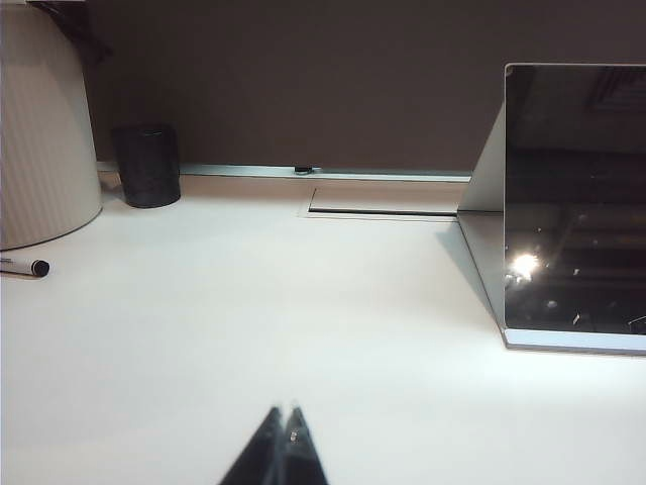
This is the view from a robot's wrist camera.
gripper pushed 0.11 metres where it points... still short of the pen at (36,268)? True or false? true
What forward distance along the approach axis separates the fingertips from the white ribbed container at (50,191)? 32.1 centimetres
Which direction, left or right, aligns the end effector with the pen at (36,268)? left
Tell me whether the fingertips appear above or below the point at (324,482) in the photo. above
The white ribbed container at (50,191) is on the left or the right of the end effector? left
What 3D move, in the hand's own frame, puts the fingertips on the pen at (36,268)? 28.2 centimetres left, then 5.2 centimetres down, then 22.5 centimetres forward
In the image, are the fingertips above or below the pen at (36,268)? below
